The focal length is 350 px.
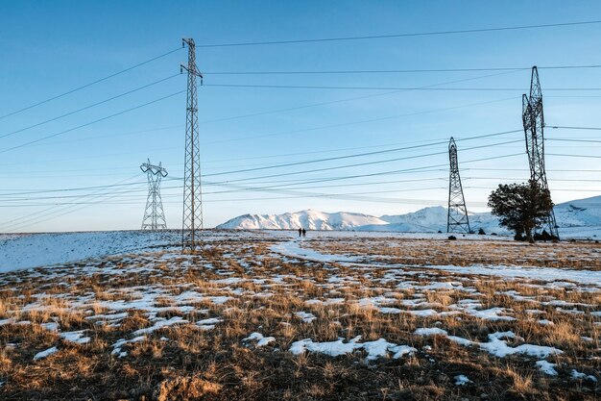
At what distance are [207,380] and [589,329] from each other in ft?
25.2

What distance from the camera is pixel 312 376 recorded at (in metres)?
5.35

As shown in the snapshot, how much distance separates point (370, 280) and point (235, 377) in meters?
10.9

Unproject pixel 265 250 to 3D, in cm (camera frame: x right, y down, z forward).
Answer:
(-330, 471, 3294)

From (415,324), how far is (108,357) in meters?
6.32

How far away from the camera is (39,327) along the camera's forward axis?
841 centimetres

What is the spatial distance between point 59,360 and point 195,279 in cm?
1047

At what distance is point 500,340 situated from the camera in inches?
266

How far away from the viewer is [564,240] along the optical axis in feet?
164

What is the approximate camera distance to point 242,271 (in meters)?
19.4

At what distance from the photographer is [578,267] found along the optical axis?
18.6m

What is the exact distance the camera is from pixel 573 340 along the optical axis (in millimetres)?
6434

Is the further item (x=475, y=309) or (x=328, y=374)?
(x=475, y=309)

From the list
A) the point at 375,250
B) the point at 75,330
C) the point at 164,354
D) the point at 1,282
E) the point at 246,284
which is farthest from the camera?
the point at 375,250

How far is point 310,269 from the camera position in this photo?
19.5m

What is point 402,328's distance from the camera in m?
7.73

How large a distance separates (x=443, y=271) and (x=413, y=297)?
7.12 metres

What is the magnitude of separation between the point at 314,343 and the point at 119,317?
18.8 feet

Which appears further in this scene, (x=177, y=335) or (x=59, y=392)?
(x=177, y=335)

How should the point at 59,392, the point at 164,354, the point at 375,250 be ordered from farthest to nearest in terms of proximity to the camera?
the point at 375,250 > the point at 164,354 > the point at 59,392

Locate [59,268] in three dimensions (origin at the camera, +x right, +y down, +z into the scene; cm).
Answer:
(-1569, 443, 2269)

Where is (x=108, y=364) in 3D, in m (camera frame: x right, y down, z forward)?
(-3.30, 2.82, 5.99)

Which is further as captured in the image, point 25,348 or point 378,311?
point 378,311
